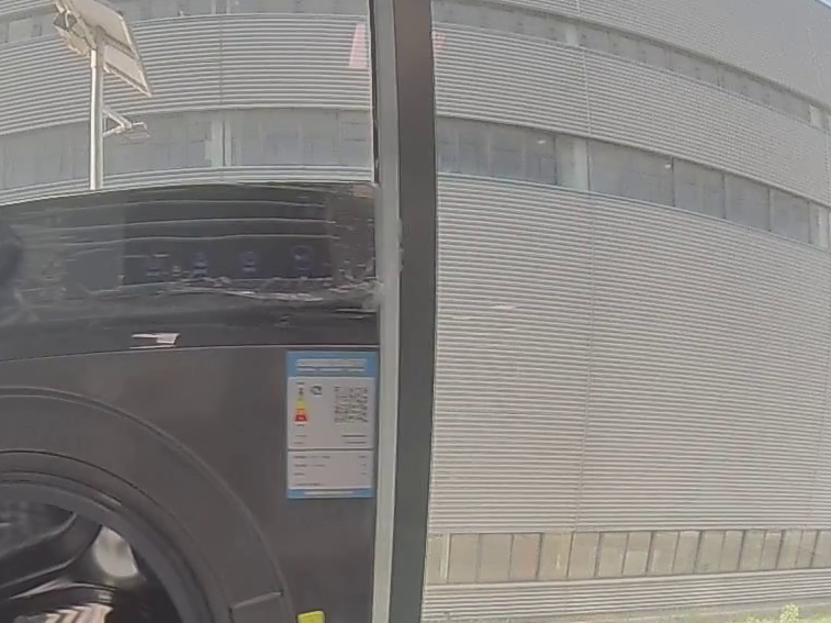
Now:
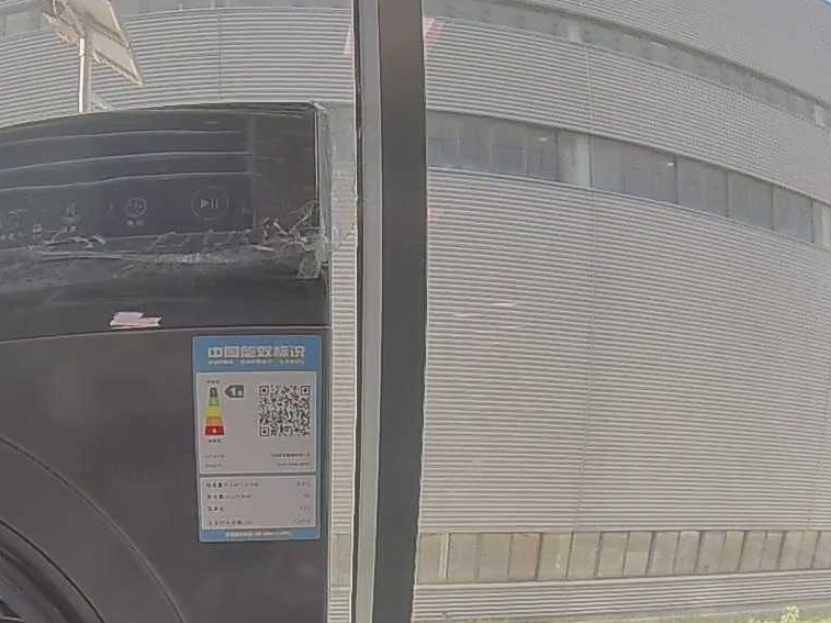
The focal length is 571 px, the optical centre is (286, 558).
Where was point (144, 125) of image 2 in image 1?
[250, 196]
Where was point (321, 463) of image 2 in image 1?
[374, 442]
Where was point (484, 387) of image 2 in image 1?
[487, 386]
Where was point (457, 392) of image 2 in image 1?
[461, 392]
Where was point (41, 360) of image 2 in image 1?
[174, 364]
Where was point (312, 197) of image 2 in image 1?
[371, 254]
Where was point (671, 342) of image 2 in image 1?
[654, 348]
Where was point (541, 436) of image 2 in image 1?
[538, 433]
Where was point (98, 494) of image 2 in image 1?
[212, 463]
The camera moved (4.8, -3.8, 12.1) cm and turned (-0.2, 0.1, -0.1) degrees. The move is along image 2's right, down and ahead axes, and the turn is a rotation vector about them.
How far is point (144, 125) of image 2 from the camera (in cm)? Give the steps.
Match in image 1: (250, 196)
Lens distortion: too large to triangulate
Depth ≈ 24.9 cm
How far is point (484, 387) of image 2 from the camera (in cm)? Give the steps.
Match in image 1: (487, 386)
Lens distortion: too large to triangulate
Depth ≈ 92.9 cm
